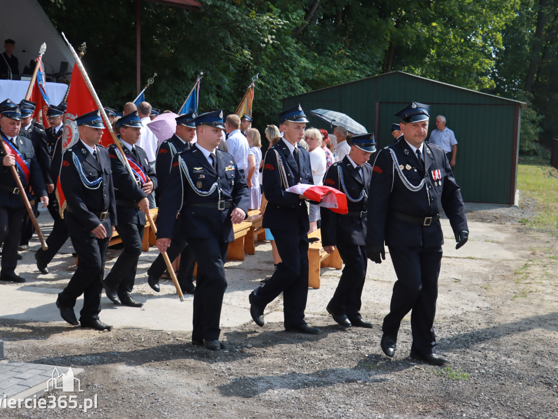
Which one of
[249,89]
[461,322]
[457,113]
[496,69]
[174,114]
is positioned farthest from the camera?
[496,69]

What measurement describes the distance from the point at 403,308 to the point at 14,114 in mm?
5227

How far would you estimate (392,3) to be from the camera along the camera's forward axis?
28981mm

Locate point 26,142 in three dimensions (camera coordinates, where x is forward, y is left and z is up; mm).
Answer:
(8227, 3162, 835)

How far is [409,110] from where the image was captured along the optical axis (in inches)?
213

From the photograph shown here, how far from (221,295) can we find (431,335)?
176 centimetres

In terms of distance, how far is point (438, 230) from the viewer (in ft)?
17.6

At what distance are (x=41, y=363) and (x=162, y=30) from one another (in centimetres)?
1278

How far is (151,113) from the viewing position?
10683mm

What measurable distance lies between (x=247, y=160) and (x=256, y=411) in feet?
19.3

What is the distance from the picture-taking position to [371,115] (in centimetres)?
1686

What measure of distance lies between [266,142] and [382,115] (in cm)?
607

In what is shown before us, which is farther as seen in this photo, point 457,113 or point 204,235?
point 457,113

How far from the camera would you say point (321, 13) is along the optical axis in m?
27.0

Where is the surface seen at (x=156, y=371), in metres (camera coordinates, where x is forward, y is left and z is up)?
(4.91, 0.92, -1.21)

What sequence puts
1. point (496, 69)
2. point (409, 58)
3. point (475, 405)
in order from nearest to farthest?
1. point (475, 405)
2. point (409, 58)
3. point (496, 69)

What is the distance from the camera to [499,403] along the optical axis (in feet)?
14.8

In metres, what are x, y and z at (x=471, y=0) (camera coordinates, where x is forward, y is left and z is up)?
(31.57, -9.23, 10.01)

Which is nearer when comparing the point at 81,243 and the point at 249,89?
the point at 81,243

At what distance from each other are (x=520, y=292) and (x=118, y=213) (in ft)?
15.9

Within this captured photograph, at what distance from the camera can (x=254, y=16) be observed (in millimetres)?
16202

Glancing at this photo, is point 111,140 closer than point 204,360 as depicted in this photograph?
No

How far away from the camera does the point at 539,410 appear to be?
441 cm
